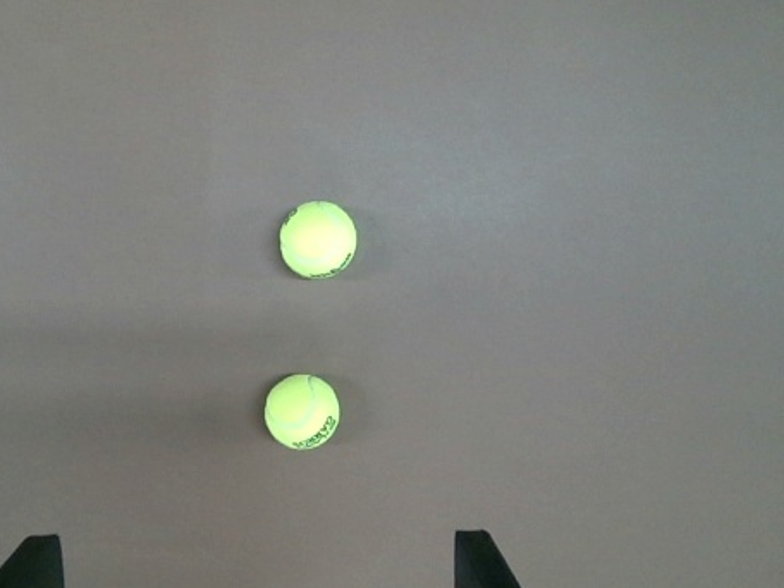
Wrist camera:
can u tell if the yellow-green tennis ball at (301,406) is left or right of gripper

right

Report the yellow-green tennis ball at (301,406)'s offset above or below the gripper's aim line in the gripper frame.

down 7.7 centimetres

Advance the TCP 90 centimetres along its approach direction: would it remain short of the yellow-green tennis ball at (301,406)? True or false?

false

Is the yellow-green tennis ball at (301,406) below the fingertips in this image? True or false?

false

